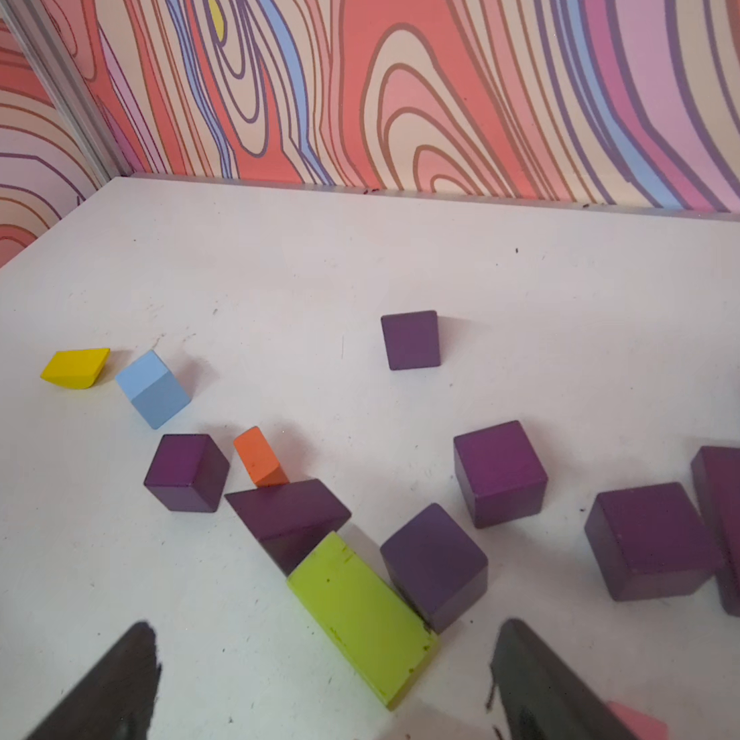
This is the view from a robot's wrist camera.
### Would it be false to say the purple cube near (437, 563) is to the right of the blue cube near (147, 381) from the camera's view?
no

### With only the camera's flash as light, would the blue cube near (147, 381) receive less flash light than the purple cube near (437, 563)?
yes

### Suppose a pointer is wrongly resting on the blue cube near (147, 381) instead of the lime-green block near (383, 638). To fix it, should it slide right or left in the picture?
right

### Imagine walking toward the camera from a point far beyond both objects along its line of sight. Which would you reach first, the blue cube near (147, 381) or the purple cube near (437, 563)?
the blue cube

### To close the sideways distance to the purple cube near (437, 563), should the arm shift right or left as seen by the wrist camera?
right

